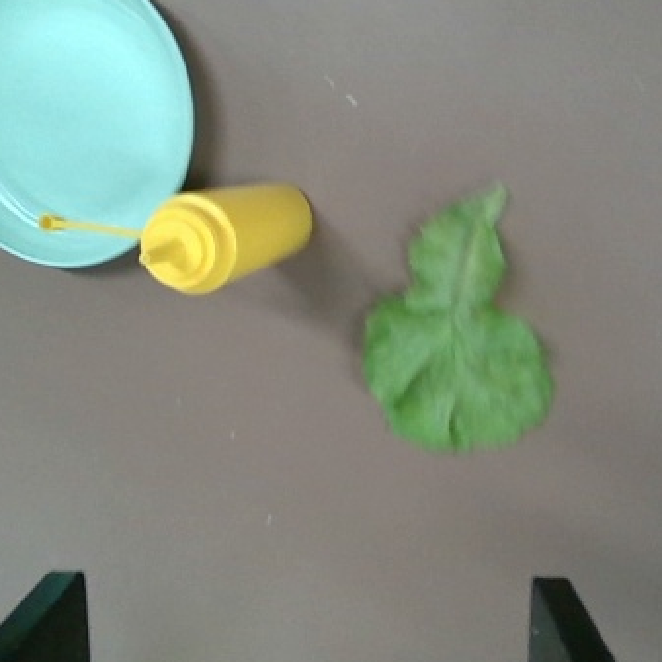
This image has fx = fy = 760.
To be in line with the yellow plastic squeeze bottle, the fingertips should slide 5.7 centimetres left.
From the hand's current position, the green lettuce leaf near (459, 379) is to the right.
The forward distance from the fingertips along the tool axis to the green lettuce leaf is 31.4 centimetres.
